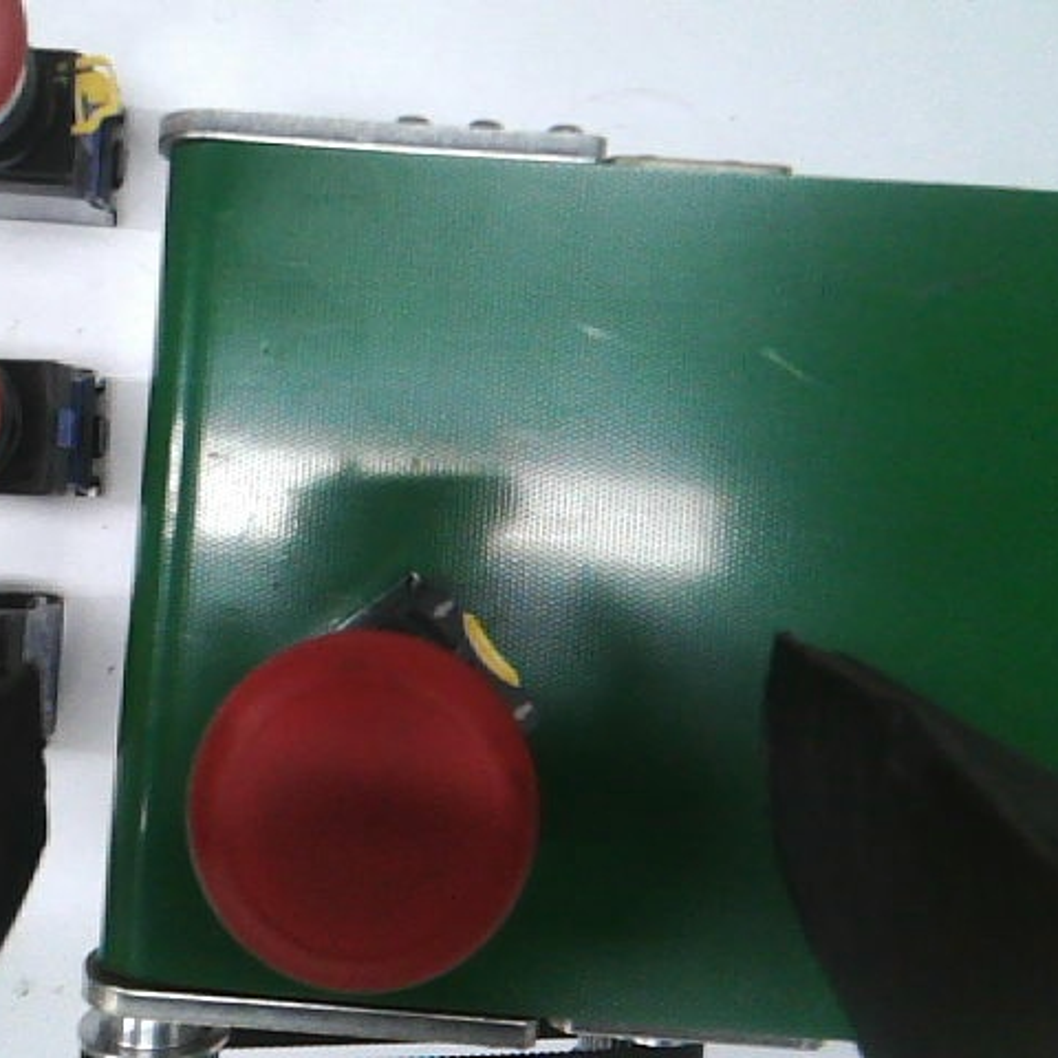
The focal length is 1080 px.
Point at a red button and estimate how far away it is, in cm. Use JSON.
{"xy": [362, 799], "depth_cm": 11.8}
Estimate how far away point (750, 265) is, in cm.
19.0
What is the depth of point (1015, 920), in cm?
7.1
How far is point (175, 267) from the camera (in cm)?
19.6
